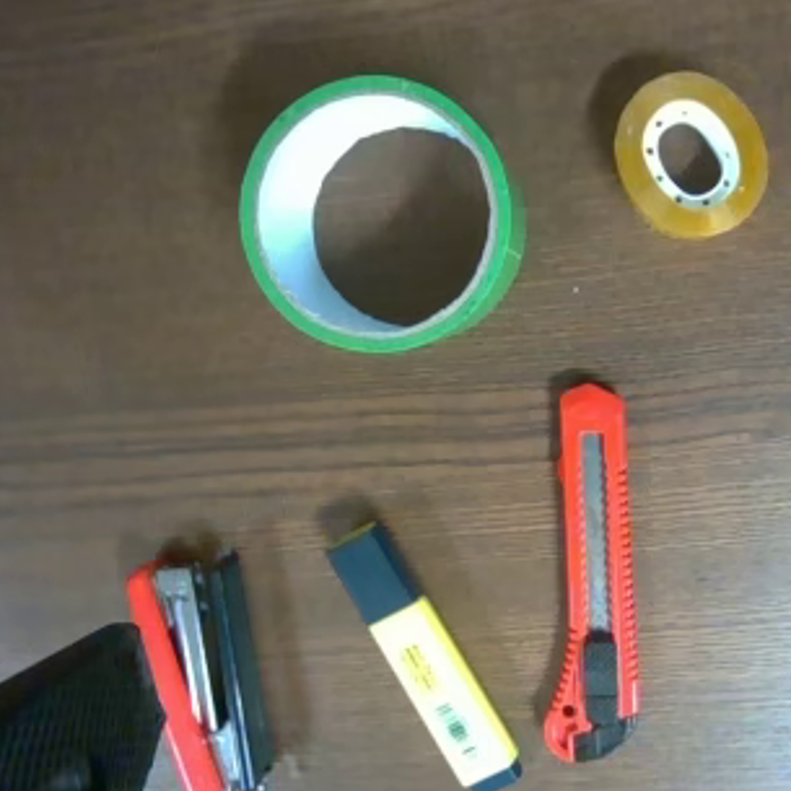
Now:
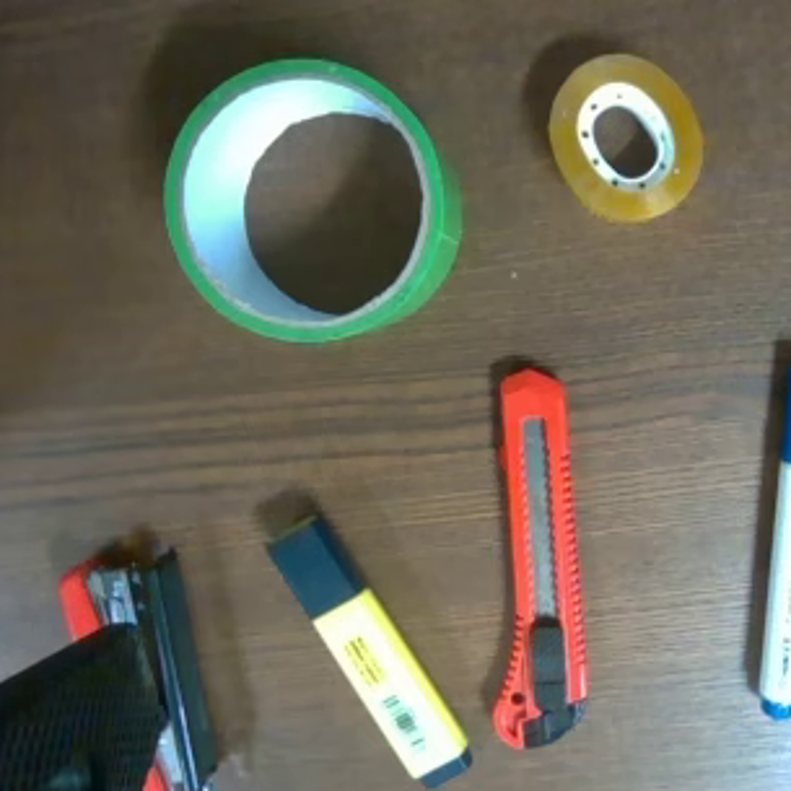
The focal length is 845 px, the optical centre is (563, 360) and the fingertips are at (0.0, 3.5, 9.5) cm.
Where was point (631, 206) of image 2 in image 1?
[694, 222]
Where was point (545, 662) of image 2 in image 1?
[598, 676]
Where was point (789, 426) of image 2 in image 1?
out of view
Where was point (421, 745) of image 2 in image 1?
[472, 754]
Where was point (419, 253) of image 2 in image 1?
[485, 267]
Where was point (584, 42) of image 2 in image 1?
[651, 60]
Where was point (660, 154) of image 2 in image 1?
[724, 171]
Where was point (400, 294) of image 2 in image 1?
[465, 307]
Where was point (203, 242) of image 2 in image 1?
[275, 252]
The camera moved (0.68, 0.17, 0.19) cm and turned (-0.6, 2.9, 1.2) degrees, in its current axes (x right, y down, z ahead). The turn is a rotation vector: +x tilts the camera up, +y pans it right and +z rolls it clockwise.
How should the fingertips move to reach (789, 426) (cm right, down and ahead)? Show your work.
Match in image 1: out of view, so can't triangulate
Depth by eye: about 31.5 cm
Right of the camera = (x - centre x) * depth / focal length = (789 - 563) * 31.5 / 845 = 8.4 cm
Down from the camera = (y - centre y) * depth / focal length = (426 - 360) * 31.5 / 845 = 2.5 cm
Offset = (right, down, depth) - fingertips = (8.4, 2.5, 31.5) - (0.0, 3.5, 9.5) = (8.4, -1.0, 22.0) cm
Between the fingers? no
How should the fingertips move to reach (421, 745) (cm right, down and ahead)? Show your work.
Match in image 1: (472, 754)
Lens distortion: small, but there's too little parallax to triangulate reliably
Depth by eye: about 32.3 cm
Right of the camera = (x - centre x) * depth / focal length = (421 - 563) * 32.3 / 845 = -5.4 cm
Down from the camera = (y - centre y) * depth / focal length = (745 - 360) * 32.3 / 845 = 14.7 cm
Offset = (right, down, depth) - fingertips = (-5.4, 14.7, 32.3) - (0.0, 3.5, 9.5) = (-5.4, 11.2, 22.8) cm
Between the fingers? no
